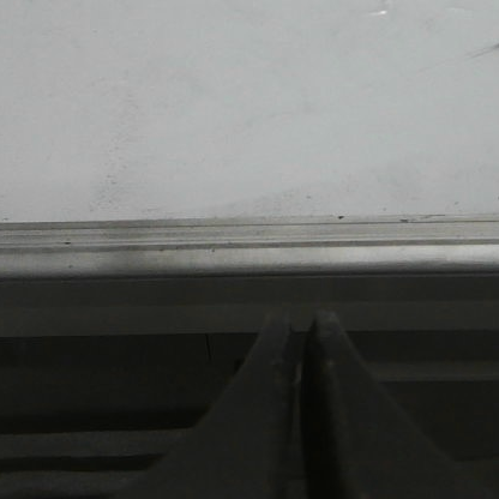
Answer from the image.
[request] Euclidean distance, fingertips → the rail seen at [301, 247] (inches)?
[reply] 3.5 in.
